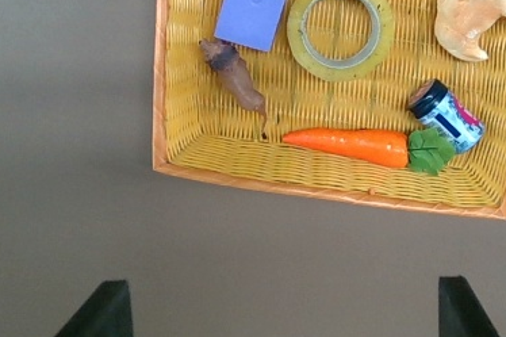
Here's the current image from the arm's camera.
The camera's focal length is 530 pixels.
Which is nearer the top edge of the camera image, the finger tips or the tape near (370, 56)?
the tape near (370, 56)
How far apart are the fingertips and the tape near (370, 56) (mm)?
419
